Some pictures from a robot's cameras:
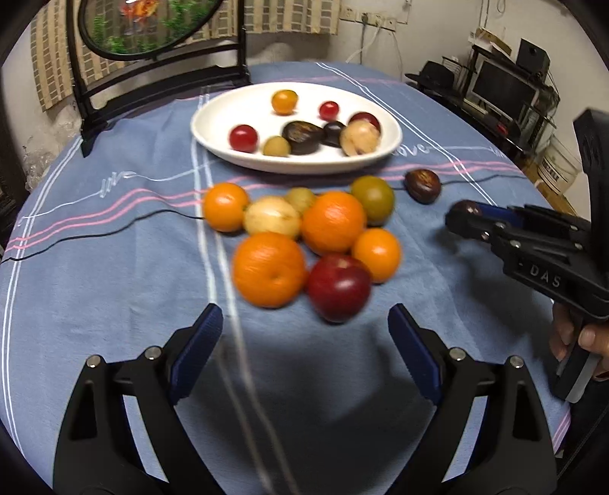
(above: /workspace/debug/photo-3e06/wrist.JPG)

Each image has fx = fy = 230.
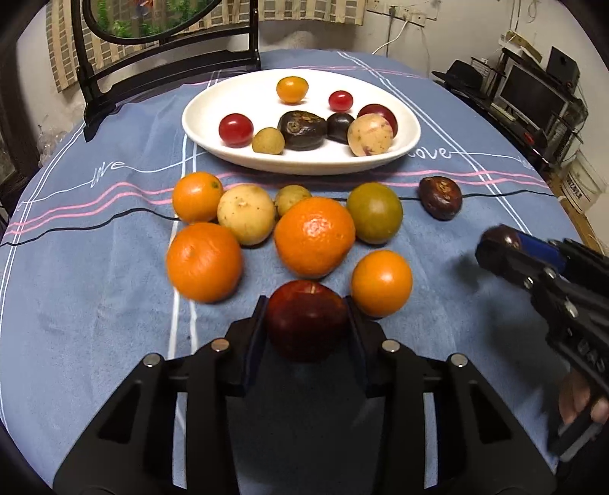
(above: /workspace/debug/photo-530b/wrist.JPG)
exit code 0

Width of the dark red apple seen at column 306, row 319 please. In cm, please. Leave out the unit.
3.5
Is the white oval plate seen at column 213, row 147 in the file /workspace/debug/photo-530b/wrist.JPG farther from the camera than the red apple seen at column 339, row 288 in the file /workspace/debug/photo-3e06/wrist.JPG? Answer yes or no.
yes
